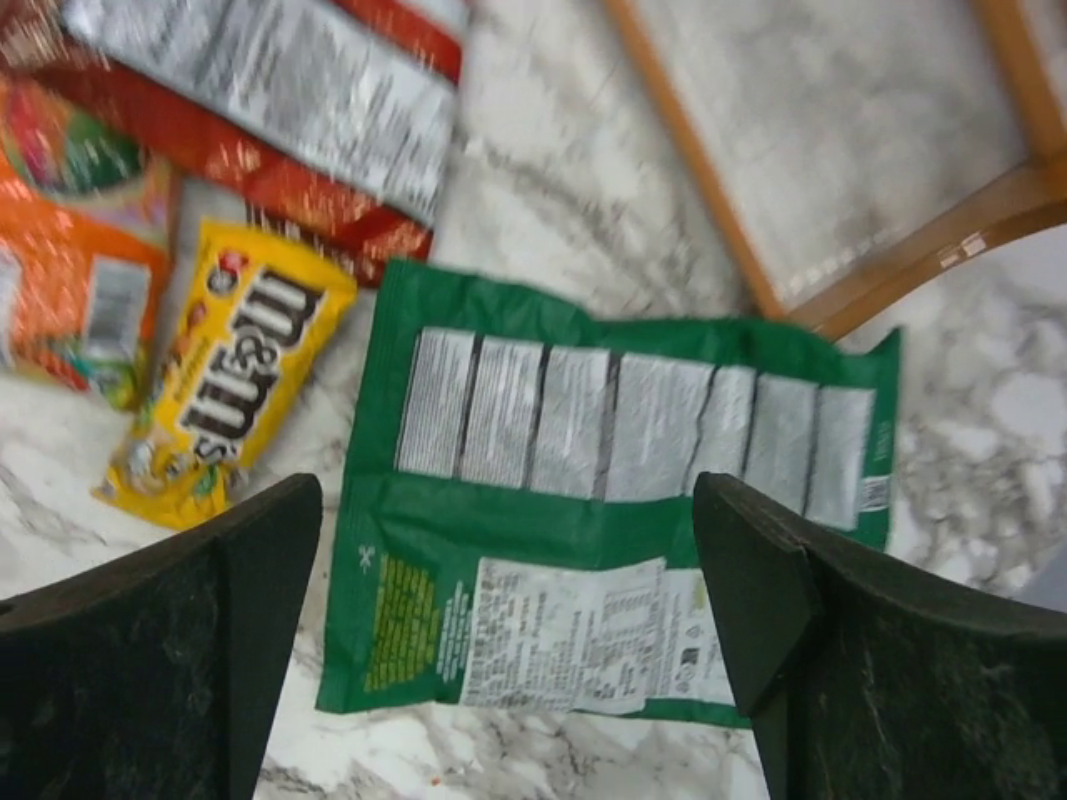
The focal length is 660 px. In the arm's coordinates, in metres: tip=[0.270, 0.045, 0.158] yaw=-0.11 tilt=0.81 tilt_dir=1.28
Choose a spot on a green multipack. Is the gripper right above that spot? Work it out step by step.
Green multipack: pixel (536, 437)
Going straight down, the gripper lands at: (456, 421)
Gap right in the image ≈ 0.033 m
Gap up in the image ≈ -0.006 m
Image right, in the arm's axes = (cos(yaw), sin(yaw)) = (cos(-0.11), sin(-0.11)) = (0.994, -0.110)
Image up, in the arm's axes = (-sin(yaw), cos(yaw)) = (0.110, 0.994)
Move = gap right · image right + gap up · image up = 0.033 · (0.994, -0.110) + (-0.006) · (0.110, 0.994) = (0.032, -0.010) m
Target = tip + move = (0.270, 0.045) + (0.032, -0.010) = (0.302, 0.035) m
Length of the move = √(0.032² + (-0.010)²) = 0.034 m
Lined up (within 0.02 m)? 0.034 ≥ 0.02, so no
